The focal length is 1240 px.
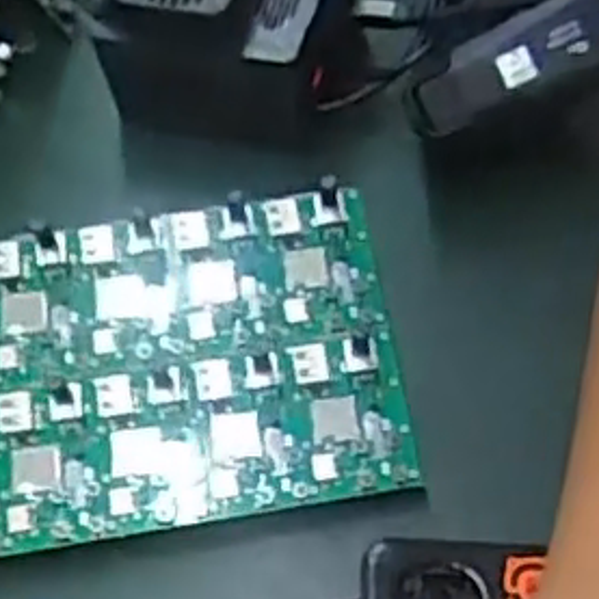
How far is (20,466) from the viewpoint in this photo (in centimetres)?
38.3

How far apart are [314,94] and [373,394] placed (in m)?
0.120

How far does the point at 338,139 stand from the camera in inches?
18.29

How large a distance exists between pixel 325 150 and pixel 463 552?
17.1 cm

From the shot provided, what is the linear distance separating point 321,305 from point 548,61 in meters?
0.110

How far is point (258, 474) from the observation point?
378 millimetres

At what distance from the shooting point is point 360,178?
1.528 feet

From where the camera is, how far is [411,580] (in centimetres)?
35.3

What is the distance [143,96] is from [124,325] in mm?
101

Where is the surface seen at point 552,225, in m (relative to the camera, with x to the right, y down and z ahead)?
(0.092, -0.027, 0.454)

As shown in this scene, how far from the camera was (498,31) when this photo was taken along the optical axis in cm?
42.3

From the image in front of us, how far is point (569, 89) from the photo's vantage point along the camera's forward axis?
1.375 ft

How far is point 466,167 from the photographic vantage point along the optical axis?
43.1cm

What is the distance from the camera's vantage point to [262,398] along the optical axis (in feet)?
1.282

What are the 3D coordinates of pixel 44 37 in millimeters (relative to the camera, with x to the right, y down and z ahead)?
(-97, -99, 491)

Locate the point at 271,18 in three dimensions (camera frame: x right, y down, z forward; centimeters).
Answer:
(-0.9, -9.6, 43.6)

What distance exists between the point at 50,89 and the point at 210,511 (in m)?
0.205

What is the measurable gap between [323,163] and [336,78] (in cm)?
3.3
